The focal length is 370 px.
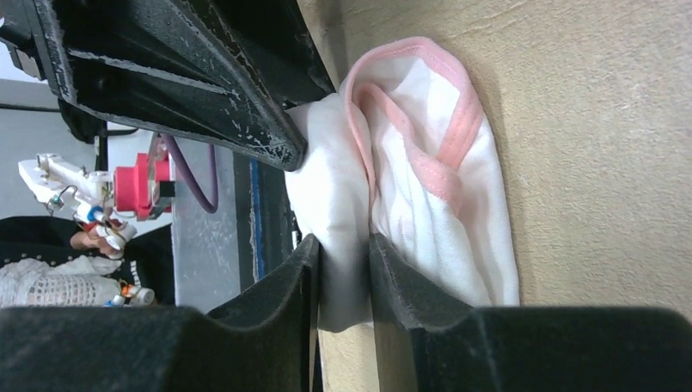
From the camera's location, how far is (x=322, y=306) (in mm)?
134

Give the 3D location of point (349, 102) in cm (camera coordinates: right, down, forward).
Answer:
(0.1, -3.4, 13.7)

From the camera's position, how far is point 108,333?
0.03 metres

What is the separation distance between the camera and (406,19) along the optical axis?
13.9cm

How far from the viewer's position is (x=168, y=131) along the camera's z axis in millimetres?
137

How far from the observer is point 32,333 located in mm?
33

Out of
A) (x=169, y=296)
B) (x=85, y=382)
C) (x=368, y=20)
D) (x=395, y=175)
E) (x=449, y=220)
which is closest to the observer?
(x=85, y=382)

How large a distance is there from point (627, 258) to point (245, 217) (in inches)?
10.22

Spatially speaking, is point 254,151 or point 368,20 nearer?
point 254,151

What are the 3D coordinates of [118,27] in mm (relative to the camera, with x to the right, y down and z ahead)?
(-73, -54, 121)

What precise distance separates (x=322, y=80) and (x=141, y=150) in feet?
8.89

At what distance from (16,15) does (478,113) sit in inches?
5.65

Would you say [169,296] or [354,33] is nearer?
[354,33]

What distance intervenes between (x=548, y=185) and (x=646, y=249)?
0.082 feet

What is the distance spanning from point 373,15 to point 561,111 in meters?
0.10

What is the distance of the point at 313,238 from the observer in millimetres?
133

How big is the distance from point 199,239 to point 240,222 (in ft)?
0.61

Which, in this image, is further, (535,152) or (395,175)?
(395,175)

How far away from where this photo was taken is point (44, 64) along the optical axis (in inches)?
4.73

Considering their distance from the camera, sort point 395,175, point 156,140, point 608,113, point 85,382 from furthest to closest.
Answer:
point 156,140 > point 395,175 > point 608,113 > point 85,382

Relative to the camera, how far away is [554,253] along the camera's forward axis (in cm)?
9.3

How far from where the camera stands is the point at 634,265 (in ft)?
0.25

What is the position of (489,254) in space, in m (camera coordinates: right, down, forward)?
(0.040, 0.016, 0.104)
